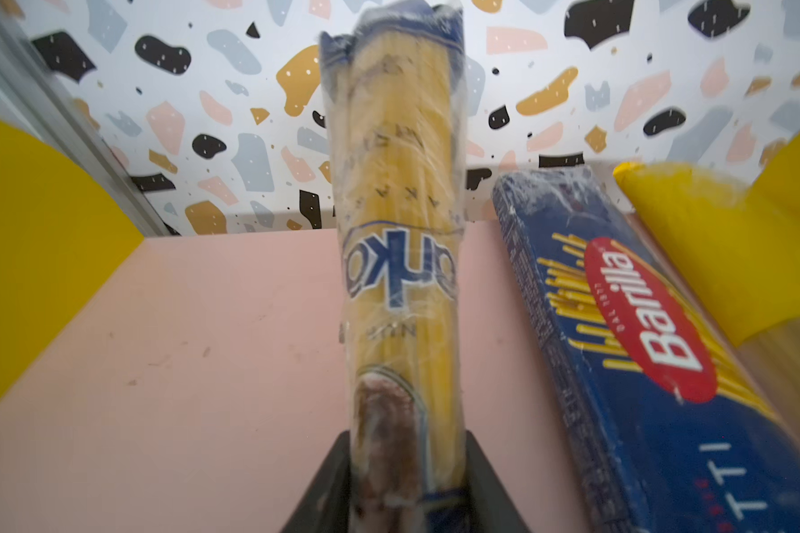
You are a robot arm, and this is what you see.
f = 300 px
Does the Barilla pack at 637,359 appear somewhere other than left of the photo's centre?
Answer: yes
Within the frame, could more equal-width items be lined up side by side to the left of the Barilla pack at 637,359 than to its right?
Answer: yes
